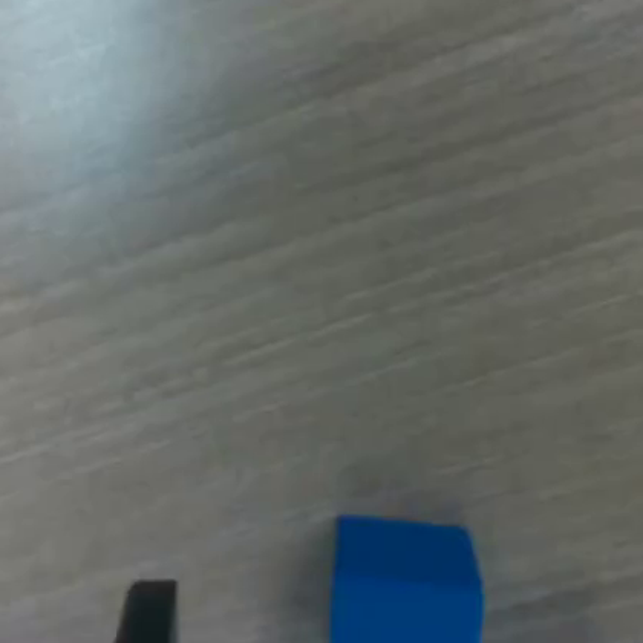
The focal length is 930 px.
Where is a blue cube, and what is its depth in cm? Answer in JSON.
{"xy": [407, 577], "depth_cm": 16.3}
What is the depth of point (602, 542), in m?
0.181
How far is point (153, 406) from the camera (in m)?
0.191
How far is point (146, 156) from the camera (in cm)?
18.4
